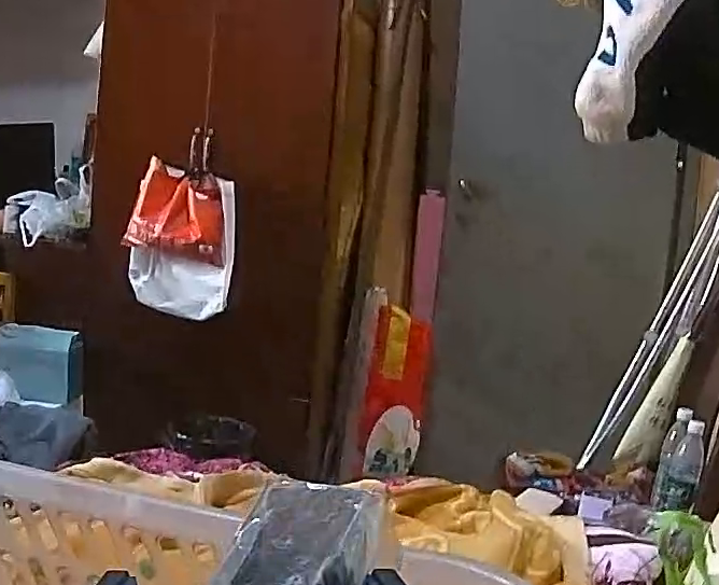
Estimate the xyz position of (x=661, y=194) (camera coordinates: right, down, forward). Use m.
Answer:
(0.995, -0.340, 2.511)

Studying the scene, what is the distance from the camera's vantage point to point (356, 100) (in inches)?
98.11

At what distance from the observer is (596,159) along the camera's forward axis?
2528 mm

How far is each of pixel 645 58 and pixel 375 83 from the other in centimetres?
164.8

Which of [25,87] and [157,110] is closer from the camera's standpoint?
[157,110]

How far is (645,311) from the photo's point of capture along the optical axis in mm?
2546

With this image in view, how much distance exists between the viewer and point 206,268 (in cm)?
238.0

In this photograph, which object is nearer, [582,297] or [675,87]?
[675,87]

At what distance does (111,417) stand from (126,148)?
882 mm

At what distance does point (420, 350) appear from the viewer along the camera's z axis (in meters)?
2.560

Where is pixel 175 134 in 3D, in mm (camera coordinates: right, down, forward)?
(-555, -498, 2418)

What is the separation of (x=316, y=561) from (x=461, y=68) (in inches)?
101.72

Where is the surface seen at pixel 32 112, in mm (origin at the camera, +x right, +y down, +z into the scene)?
(-1266, -744, 2958)

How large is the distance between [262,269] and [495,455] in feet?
3.258

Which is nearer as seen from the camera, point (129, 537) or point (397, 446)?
point (129, 537)

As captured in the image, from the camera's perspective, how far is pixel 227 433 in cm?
240.4

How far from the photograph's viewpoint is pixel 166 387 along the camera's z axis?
2493 mm

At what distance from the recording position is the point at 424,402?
2674mm

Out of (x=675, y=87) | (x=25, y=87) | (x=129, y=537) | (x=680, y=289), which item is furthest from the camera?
(x=25, y=87)

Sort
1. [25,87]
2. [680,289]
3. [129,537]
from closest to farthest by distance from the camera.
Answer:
[129,537]
[680,289]
[25,87]

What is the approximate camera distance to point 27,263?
8.375 feet

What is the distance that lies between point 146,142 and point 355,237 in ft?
2.392

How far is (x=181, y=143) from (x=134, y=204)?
9.71 inches
